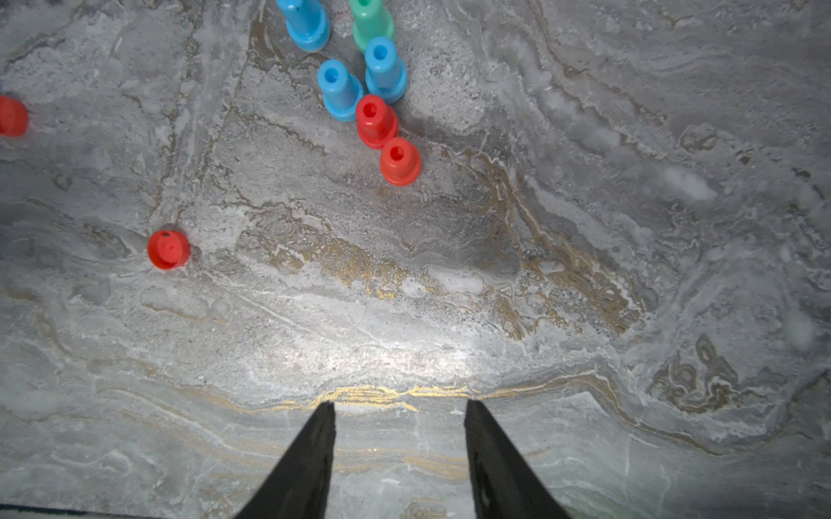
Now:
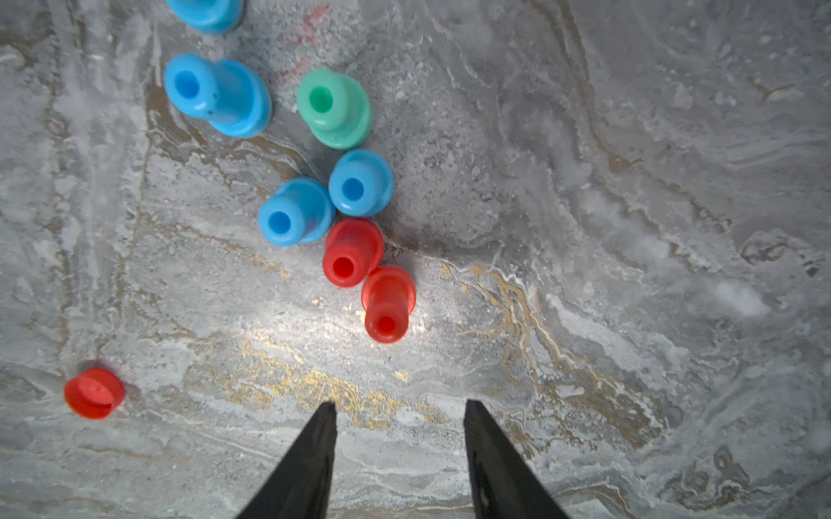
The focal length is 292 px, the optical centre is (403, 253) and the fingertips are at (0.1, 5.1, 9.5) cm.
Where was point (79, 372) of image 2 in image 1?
[160, 232]
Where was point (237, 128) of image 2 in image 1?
[307, 38]
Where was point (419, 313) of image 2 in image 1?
[423, 189]
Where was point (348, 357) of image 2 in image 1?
[365, 227]
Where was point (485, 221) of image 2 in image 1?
[474, 114]
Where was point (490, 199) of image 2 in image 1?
[477, 98]
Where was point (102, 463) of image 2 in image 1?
[157, 323]
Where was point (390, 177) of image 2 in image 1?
[405, 75]
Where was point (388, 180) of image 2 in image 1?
[403, 74]
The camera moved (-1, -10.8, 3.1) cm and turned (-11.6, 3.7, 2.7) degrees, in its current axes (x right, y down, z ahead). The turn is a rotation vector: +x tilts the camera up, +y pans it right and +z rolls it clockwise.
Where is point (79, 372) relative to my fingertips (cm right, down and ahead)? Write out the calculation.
Match in image 1: (160, 232)
Lens distortion: small
Without the rotation = (160, 232) rotated by (11.6, -3.7, -2.7) degrees = (115, 181)
Parallax in y = 181 - 372 = -191 px
Pixels from centre = 181 - 253 = -72 px
Depth = (focal length · move down - pixels from centre · move ahead) / parallax = (292 · (-10.8) - (-72) · 3.1) / (-191) = (-3153.6 - (-223.2)) / (-191) = -2930.4 / (-191) = 15.3 cm
Right of the camera ≈ -17.0 cm
Down from the camera ≈ 5.8 cm
Offset = (right, down, depth) - fingertips = (-17.0, 5.8, 15.3) - (0.1, 5.1, 9.5) = (-17.1, 0.7, 5.8) cm
Is that point where the fingertips would close? no
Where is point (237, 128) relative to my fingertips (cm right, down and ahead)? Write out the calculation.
Match in image 1: (307, 38)
Lens distortion: small, but non-square pixels can throw off triangulation
Estimated depth ≈ 11.7 cm
Right of the camera ≈ -6.6 cm
Down from the camera ≈ -4.7 cm
Offset = (right, down, depth) - fingertips = (-6.6, -4.7, 11.7) - (0.1, 5.1, 9.5) = (-6.7, -9.8, 2.2) cm
Is that point where the fingertips would close? no
